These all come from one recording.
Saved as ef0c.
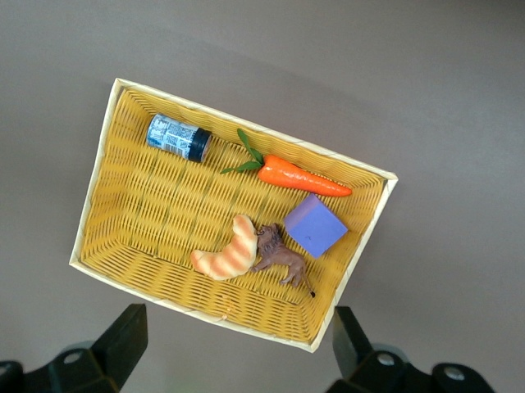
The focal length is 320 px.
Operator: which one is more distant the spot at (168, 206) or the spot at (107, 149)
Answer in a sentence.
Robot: The spot at (168, 206) is the more distant one.
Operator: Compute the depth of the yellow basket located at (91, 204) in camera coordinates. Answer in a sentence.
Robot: I'd say 44.0 centimetres.
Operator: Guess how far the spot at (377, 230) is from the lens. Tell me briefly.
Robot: Close to 50.3 centimetres.
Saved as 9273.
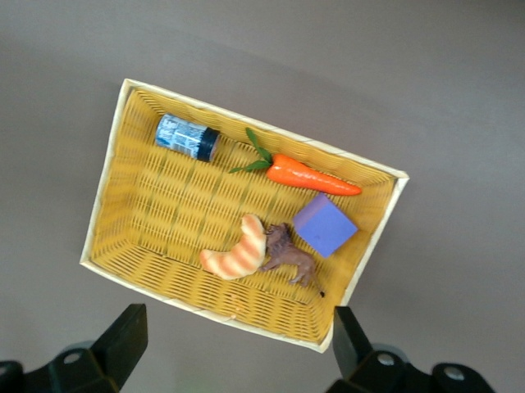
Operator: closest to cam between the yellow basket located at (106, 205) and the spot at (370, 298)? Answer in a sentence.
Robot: The yellow basket located at (106, 205) is in front.
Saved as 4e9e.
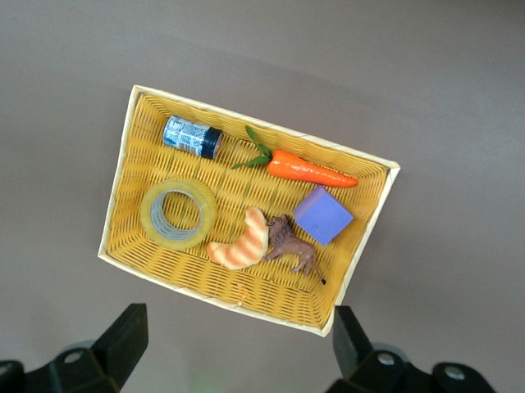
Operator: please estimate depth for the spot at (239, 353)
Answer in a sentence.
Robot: It's roughly 59.4 centimetres from the lens.
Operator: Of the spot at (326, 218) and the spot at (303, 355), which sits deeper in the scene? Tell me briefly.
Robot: The spot at (303, 355), by depth.
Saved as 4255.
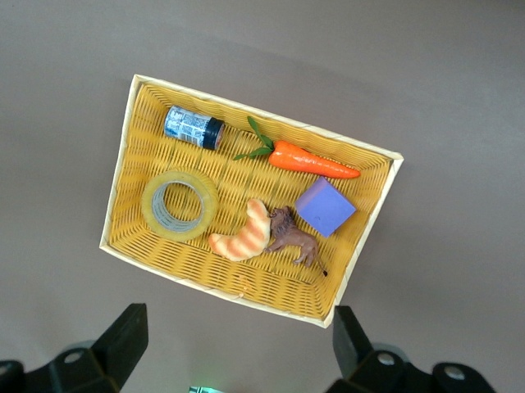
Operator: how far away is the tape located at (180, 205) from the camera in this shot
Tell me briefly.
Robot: Around 54.0 centimetres.
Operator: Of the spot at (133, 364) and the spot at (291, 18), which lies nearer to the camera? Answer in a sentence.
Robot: The nearer one is the spot at (133, 364).
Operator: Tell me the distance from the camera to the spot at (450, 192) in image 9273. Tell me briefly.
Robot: Estimated at 48.1 centimetres.
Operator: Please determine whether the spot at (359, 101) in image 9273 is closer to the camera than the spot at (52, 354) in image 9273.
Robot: yes
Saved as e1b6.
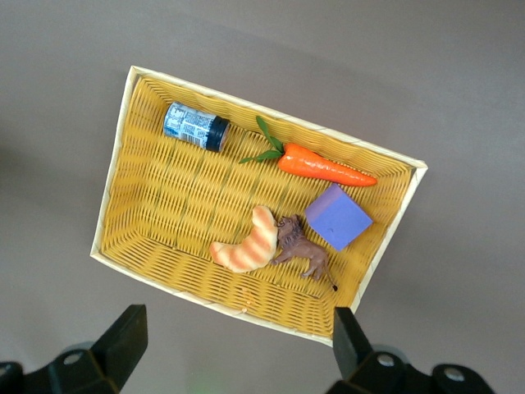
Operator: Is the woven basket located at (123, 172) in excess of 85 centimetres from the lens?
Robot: no
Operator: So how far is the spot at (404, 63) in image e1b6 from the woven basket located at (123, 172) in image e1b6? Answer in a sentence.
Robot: It's about 41.3 centimetres.
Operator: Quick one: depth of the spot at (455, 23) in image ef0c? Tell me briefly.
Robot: 44.1 centimetres.
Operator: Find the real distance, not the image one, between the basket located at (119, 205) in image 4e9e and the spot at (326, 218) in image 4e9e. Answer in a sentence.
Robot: It's about 32.0 centimetres.
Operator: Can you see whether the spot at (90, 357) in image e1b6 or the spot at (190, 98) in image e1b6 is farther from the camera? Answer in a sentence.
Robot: The spot at (190, 98) in image e1b6 is deeper.
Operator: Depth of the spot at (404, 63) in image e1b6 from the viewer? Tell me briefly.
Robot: About 42.6 centimetres from the camera.
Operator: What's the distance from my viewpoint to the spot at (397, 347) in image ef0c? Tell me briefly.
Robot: About 54.5 centimetres.
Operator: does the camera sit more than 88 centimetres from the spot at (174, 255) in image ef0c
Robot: no
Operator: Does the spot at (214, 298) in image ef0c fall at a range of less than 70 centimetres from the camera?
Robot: yes
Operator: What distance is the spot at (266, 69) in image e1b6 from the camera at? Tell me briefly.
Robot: Roughly 44.0 centimetres from the viewpoint.
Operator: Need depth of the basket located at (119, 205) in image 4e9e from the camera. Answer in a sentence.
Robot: The camera is 49.5 centimetres from the basket located at (119, 205) in image 4e9e.
